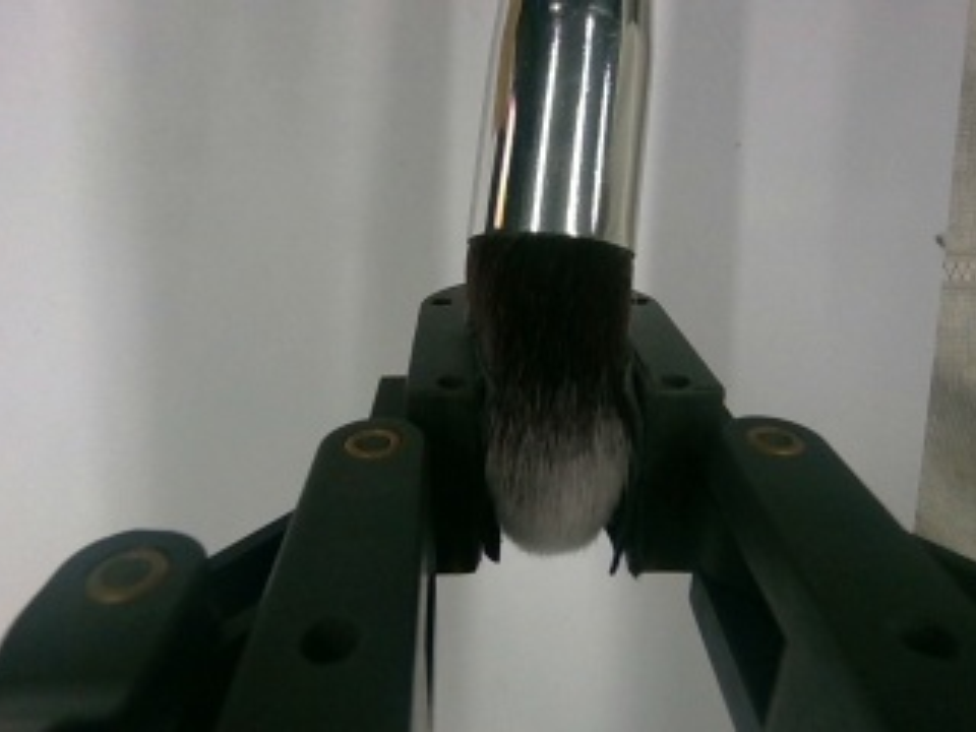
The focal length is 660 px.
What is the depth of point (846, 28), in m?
0.17
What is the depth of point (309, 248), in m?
0.18
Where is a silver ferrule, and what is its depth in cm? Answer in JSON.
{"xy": [556, 175], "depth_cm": 8.3}
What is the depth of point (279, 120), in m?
0.17
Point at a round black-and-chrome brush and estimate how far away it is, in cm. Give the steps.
Pixel: (553, 224)
Edges: (467, 270), (628, 278)
Apparent size = sqrt((628 - 467)^2 + (278 - 270)^2) = 161 px
Actual size: about 2.1 cm
Depth = focal length * actual size / apparent size = 660 * 2.1 / 161 = 8.6 cm
